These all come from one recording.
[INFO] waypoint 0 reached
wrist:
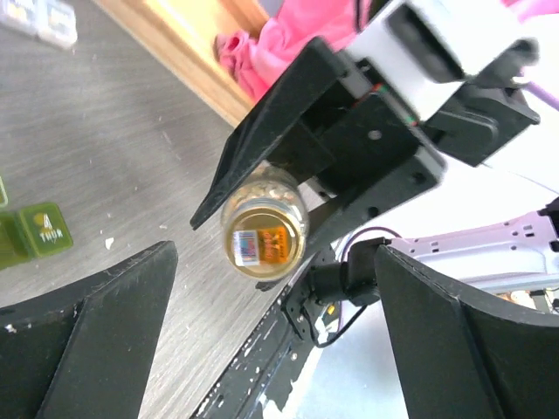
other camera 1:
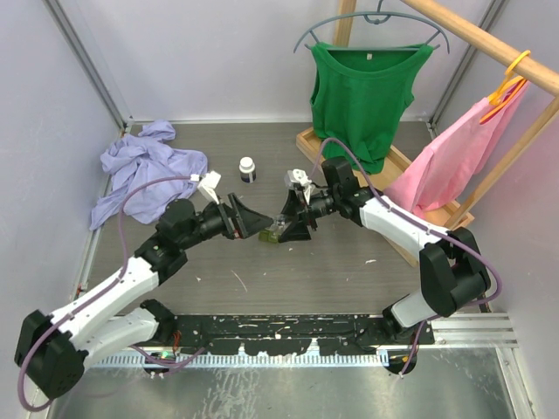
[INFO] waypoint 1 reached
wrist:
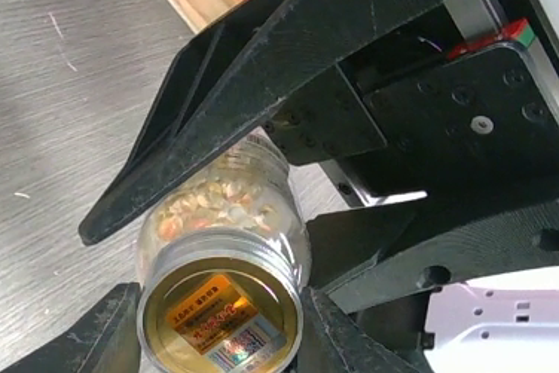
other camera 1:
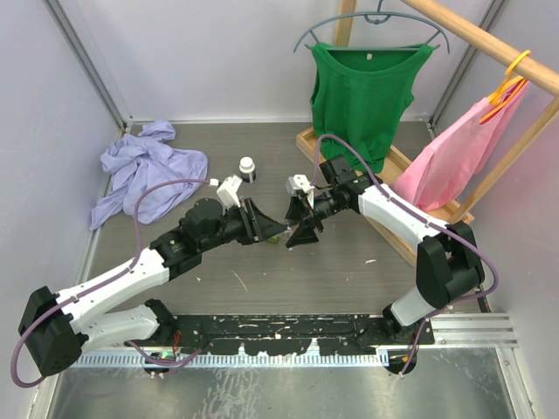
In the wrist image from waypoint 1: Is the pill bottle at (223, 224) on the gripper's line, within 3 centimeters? yes
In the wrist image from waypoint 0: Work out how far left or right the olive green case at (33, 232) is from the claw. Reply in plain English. My estimate is 18.4 centimeters left.
